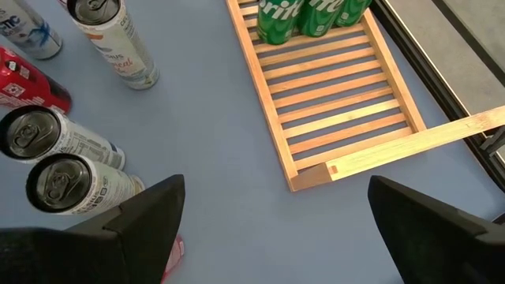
gripper advance to level with the red can at pixel x=28, y=87 (centimeters) = 22.3
TCP correction for the red can at pixel x=28, y=87 (centimeters; count right and up as positive) = [-29.5, 0.9]
the green aluminium Sprite can at pixel x=271, y=20 forward separation from the jaw tips along the tool axis (centimeters) = 35.8
Camera frame vertical offset sign from the gripper's centerline for the green aluminium Sprite can at pixel x=271, y=20 = up
